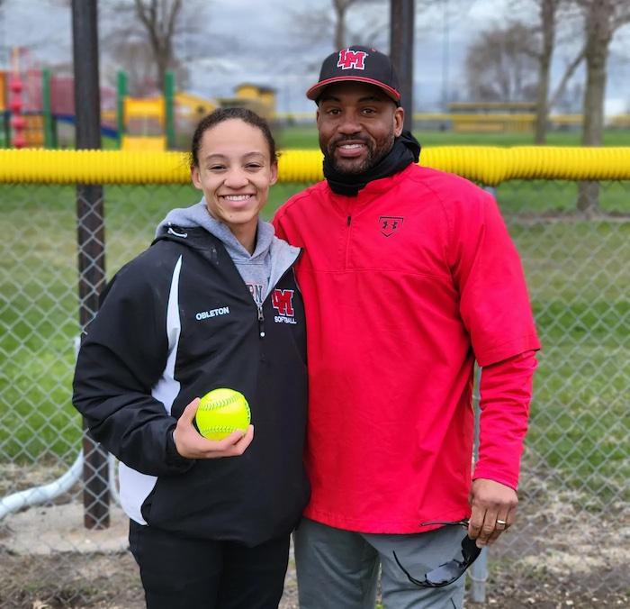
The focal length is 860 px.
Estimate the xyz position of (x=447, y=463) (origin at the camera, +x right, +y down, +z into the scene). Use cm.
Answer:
(37, 44, 237)

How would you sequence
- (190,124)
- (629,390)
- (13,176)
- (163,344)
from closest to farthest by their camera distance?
(163,344) < (13,176) < (190,124) < (629,390)

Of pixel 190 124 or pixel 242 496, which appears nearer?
pixel 242 496

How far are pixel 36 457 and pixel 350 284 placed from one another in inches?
122

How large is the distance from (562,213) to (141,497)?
756cm

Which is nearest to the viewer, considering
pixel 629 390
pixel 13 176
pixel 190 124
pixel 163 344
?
pixel 163 344

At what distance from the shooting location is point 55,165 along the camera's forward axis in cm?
312

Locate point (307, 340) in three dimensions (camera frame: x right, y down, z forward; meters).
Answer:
(-0.02, 0.10, 2.38)

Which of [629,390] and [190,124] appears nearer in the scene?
[190,124]

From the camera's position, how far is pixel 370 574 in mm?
2576

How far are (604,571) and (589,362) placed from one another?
8.05 feet

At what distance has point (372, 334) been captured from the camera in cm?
232

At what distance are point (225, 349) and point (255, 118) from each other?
0.64 m

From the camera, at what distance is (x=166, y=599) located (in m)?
2.26

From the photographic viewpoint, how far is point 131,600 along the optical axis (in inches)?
139

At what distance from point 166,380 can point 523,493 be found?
9.17 feet

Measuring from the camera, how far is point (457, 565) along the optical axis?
234 cm

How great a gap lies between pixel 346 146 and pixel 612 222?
5.58 meters

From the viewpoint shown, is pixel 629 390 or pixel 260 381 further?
pixel 629 390

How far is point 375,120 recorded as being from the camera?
7.72 feet

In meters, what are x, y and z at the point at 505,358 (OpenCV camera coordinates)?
(0.49, 0.14, 2.22)

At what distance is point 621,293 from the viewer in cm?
446

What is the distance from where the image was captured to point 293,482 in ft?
7.59
